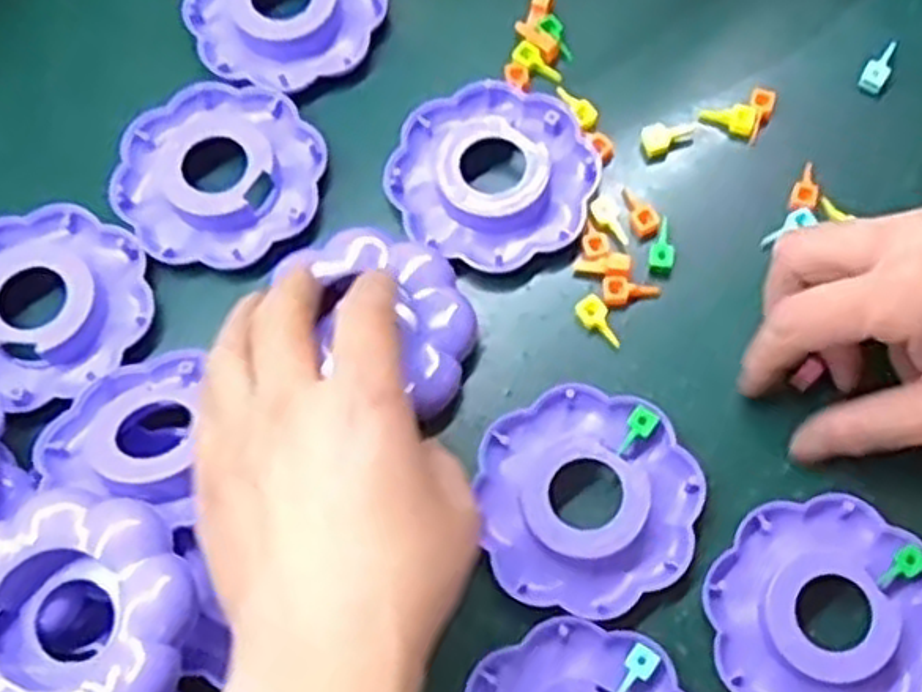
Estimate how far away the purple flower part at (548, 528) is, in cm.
37.7
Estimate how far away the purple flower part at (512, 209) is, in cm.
42.0
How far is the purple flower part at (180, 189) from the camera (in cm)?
42.3
